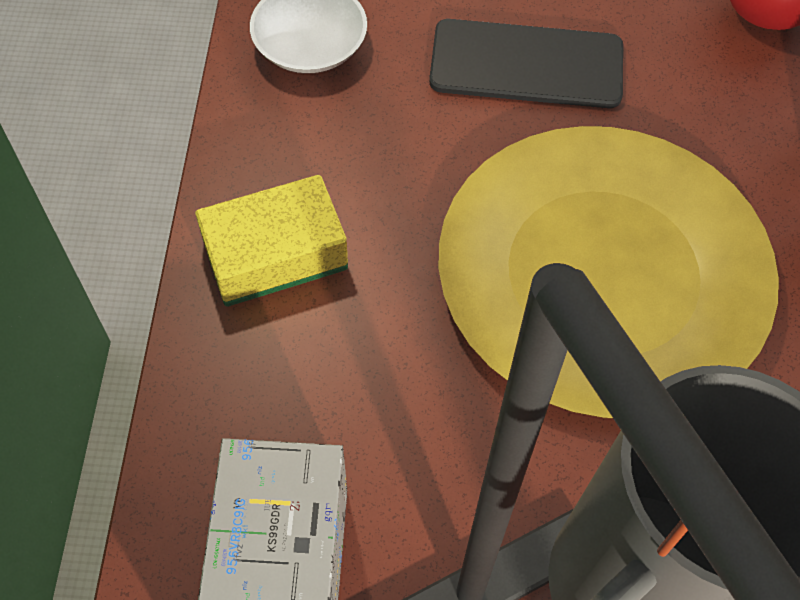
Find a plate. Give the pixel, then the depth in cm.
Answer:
(626,240), 73.9 cm

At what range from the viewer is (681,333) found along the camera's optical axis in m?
0.704

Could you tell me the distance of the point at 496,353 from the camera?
2.242 ft

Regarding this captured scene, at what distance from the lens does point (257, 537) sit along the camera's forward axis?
558 mm

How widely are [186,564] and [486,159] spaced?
353 mm

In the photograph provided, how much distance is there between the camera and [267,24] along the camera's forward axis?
0.820 metres

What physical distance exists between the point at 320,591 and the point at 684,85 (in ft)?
1.597

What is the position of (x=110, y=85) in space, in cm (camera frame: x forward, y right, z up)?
(194.8, -53.2, 39.4)

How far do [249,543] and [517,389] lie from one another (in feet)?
0.850

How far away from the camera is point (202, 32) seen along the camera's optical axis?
201.3cm

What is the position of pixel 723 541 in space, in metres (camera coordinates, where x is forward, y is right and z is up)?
(0.258, 0.079, -0.059)

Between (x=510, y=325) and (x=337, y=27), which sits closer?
(x=510, y=325)

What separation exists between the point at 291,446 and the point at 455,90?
0.338m

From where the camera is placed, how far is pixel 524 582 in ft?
2.020

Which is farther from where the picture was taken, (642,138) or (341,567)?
(642,138)

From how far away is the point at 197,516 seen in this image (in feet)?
2.114

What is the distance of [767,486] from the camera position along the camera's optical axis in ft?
1.243

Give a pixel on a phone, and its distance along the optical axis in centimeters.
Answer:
(527, 63), 81.0 centimeters
